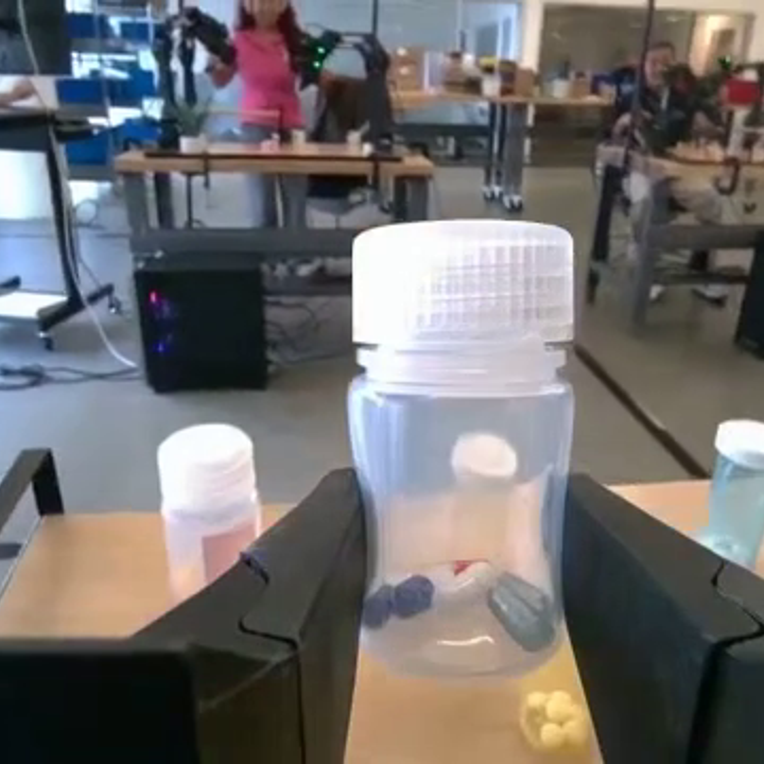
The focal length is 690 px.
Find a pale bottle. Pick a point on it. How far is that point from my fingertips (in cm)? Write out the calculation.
Where the fingertips would meet: at (471, 508), depth ≈ 11.0 cm
Pale bottle: at (209, 489), depth ≈ 22.9 cm
Ahead = object depth - fingertip depth = 22.9 - 11.0 = 11.9 cm
Right of the fingertips ≈ -7.6 cm
Down from the fingertips ≈ 1.5 cm
Straight-line distance = √(ahead² + right² + down²) = √(11.9² + (-7.6)² + 1.5²) = 14.2 cm
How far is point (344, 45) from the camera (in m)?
3.151
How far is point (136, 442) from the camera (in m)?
2.320
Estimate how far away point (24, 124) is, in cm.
269.0
